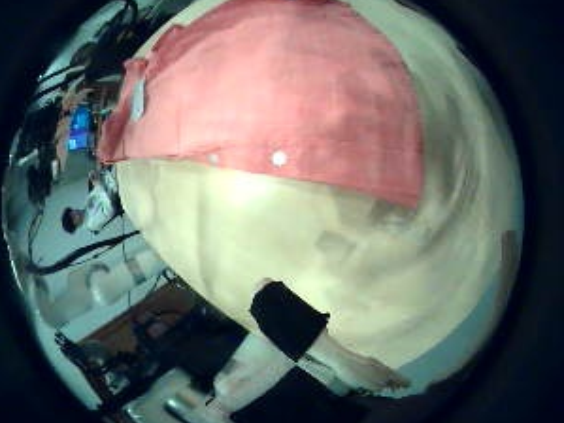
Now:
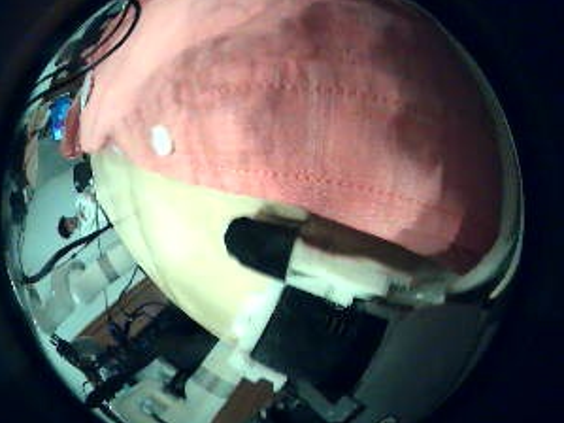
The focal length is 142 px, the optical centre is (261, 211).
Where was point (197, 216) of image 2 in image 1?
[278, 200]
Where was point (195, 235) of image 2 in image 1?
[272, 213]
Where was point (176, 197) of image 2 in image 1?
[263, 190]
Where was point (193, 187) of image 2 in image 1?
[279, 184]
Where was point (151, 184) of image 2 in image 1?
[237, 183]
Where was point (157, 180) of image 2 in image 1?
[245, 181]
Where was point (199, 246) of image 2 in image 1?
[273, 221]
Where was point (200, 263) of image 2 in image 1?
[270, 235]
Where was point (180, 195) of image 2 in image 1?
[267, 189]
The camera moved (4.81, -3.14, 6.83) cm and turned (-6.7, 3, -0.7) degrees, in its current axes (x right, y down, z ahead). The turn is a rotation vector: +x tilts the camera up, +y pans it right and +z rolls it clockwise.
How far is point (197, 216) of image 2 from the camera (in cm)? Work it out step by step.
In image 1: (278, 200)
Lens distortion: small
Without the rotation = (278, 200) rotated by (6.7, -3, 0.7) degrees = (271, 183)
Shift in x = 271 - 197 = 74 px
Pixels from centre = 271 - 261 = 10 px
Depth = (focal length * move right - pixels from centre * move ahead) / shift = (142 * 4.81 - 10 * 6.83) / 74 = (683.02 - 68.3) / 74 = 614.72 / 74 = 8.3 cm
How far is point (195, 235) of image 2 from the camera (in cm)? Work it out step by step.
In image 1: (272, 213)
Lens distortion: small
Without the rotation = (272, 213) rotated by (6.7, -3, 0.7) degrees = (265, 196)
Shift in x = 265 - 195 = 70 px
Pixels from centre = 265 - 261 = 4 px
Depth = (focal length * move right - pixels from centre * move ahead) / shift = (142 * 4.81 - 4 * 6.83) / 70 = (683.02 - 27.32) / 70 = 655.7 / 70 = 9.4 cm
